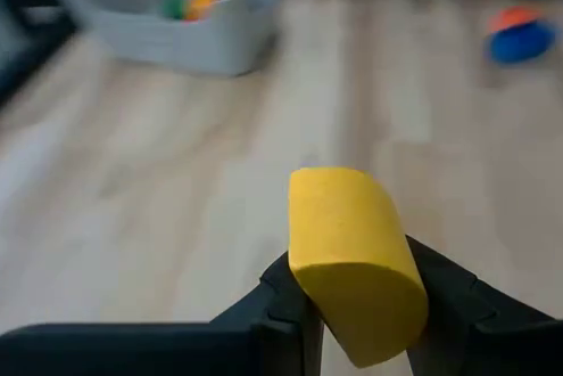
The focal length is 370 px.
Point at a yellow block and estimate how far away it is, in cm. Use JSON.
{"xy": [349, 255], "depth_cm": 7.1}
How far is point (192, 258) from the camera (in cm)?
25.0
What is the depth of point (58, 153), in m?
0.31
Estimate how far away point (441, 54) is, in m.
0.41
